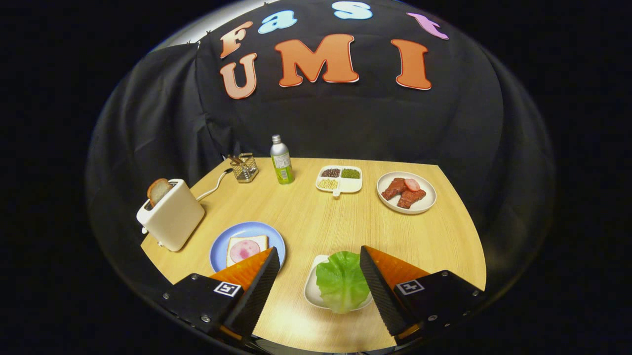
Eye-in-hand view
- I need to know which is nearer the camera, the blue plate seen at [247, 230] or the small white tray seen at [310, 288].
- the small white tray
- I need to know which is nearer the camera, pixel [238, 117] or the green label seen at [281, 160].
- the green label seen at [281, 160]
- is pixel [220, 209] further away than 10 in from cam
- yep
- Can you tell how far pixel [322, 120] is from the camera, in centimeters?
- 69.7 cm
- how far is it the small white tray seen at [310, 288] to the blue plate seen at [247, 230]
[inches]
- 9.6 in
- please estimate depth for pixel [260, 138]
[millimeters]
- 915 mm
